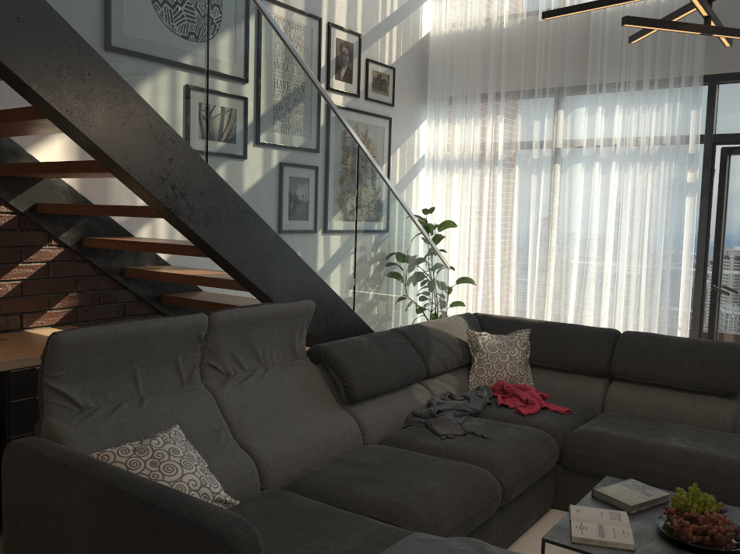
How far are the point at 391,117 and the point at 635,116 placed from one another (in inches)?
77.7

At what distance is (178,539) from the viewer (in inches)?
65.5

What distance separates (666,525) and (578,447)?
0.84 metres

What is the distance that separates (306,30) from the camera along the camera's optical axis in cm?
497

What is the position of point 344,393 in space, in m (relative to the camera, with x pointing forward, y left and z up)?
(3.15, 0.12, -0.53)

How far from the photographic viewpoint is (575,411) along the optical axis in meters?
3.56

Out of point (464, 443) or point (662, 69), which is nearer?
point (464, 443)

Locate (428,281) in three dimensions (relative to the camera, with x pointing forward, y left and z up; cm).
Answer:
(440, -37, -3)

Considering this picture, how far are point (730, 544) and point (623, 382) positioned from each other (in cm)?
165

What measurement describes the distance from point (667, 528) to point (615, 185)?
3.53 metres

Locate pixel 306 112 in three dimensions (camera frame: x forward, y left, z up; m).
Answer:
(3.34, 0.31, 0.80)

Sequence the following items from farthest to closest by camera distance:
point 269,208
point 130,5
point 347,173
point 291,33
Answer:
point 291,33, point 347,173, point 269,208, point 130,5

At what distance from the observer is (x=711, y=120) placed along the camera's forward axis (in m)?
5.14

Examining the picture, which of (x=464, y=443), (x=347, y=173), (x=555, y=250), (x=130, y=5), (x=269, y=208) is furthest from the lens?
(x=555, y=250)

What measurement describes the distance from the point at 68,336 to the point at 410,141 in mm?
4468

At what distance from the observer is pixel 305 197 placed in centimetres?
338

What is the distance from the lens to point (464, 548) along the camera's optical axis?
1985 mm

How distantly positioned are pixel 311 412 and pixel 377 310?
1.10 m

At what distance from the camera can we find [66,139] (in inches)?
141

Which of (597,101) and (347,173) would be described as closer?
(347,173)

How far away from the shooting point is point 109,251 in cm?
382

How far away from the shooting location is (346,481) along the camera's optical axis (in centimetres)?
254
